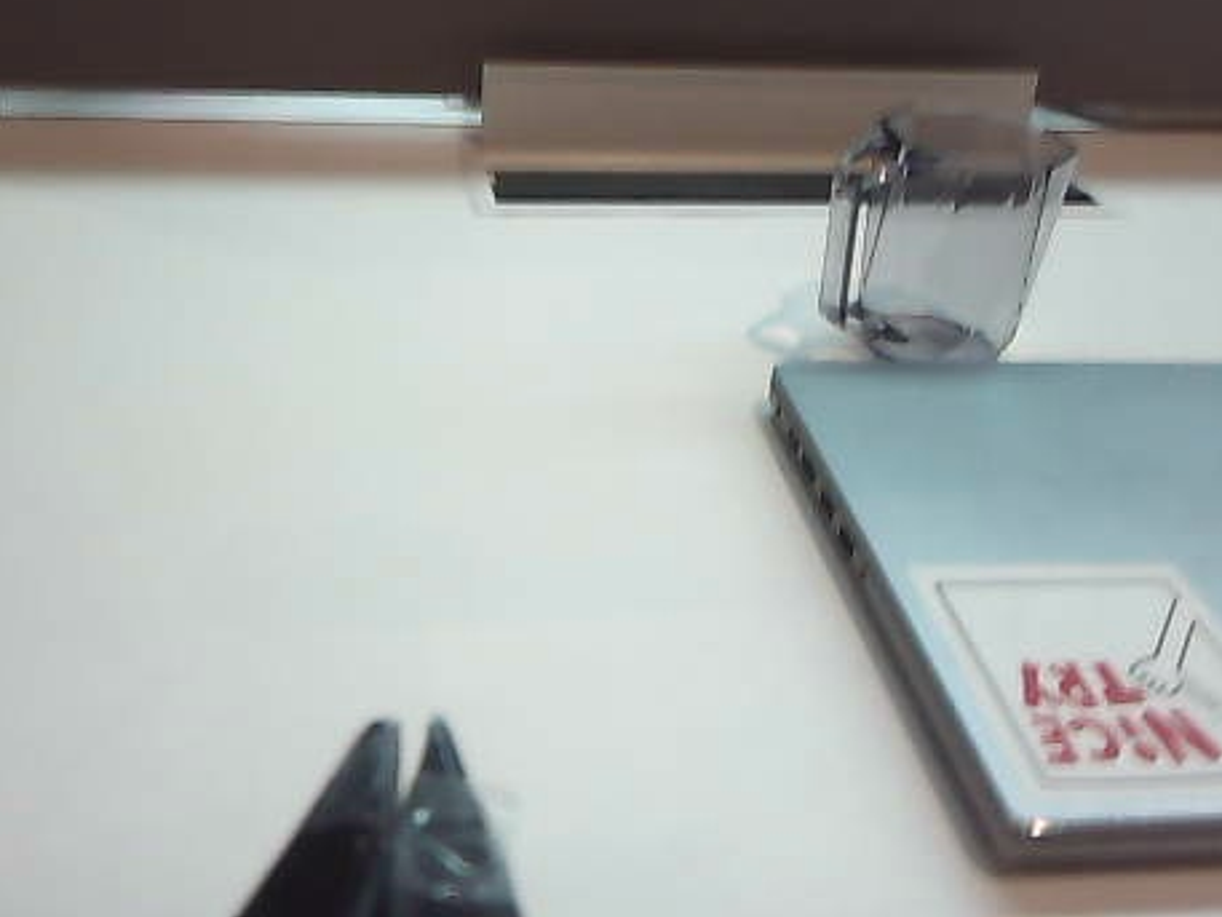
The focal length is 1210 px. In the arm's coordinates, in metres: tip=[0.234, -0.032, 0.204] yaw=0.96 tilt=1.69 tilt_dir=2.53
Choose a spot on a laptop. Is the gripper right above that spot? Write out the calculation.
Laptop: at (1108, 576)
Where the gripper would land: below the picture
Gap right in the picture ≈ 0.199 m
Gap up in the picture ≈ 0.256 m
Picture right, in the arm's axes = (cos(yaw), sin(yaw)) = (cos(0.96), sin(0.96)) = (0.574, 0.819)
Picture up, in the arm's axes = (-sin(yaw), cos(yaw)) = (-0.819, 0.574)
Move = gap right · picture right + gap up · picture up = 0.199 · (0.574, 0.819) + 0.256 · (-0.819, 0.574) = (-0.095, 0.310) m
New position = tip + move = (0.234, -0.032) + (-0.095, 0.310) = (0.139, 0.278) m
Distance to move = √((-0.095)² + 0.310²) = 0.324 m
Lined up (within 0.02 m)? 0.324 ≥ 0.02, so no
